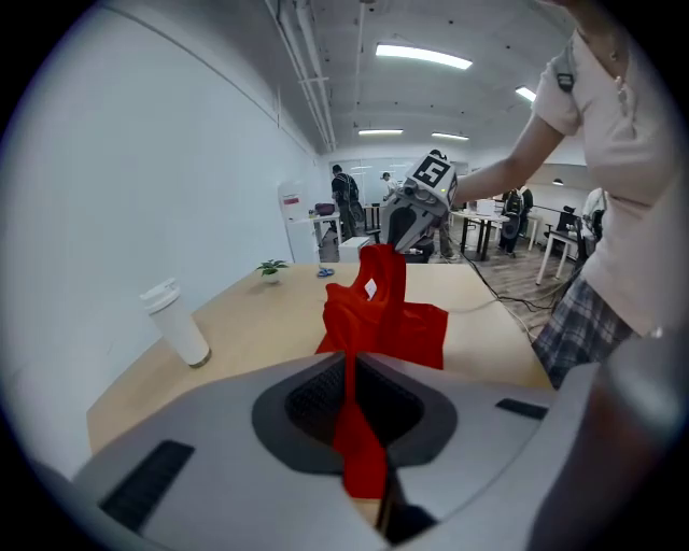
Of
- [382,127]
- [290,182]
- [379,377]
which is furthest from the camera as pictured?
[382,127]

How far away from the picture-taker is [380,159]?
423.7cm

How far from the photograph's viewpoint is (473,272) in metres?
0.529

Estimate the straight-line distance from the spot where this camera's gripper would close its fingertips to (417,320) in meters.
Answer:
0.275

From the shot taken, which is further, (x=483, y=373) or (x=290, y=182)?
(x=290, y=182)

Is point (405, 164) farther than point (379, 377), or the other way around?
point (405, 164)

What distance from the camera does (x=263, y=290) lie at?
0.574 meters

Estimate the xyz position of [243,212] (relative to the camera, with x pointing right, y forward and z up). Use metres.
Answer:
(-0.764, 1.043, 0.460)

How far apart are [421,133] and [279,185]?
4794mm

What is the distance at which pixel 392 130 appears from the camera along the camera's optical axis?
3449 millimetres

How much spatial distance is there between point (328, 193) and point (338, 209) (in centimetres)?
221.8

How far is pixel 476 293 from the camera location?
416mm

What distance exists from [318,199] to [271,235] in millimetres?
2830

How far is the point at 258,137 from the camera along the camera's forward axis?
1155 mm

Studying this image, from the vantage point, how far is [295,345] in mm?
330

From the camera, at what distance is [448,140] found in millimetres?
3568

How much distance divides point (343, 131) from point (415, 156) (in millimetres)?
2246

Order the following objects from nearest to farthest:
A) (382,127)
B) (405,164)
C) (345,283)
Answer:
(345,283) → (382,127) → (405,164)

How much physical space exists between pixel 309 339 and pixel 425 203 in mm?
370

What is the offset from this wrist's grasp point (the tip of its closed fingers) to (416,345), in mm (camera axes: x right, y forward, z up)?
(123, 171, -83)

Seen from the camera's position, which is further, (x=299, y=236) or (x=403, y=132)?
(x=403, y=132)

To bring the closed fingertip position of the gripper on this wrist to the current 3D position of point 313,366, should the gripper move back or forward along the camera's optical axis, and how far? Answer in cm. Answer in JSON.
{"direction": "back", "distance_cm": 2.5}

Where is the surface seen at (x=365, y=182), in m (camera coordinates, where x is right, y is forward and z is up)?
(0.564, 4.556, 2.819)

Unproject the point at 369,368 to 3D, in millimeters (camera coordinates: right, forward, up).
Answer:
(14, 90, -57)

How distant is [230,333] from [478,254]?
346.1cm

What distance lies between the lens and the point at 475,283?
463mm

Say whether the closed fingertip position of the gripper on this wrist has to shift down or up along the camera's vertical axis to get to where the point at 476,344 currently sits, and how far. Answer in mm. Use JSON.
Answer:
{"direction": "down", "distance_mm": 93}
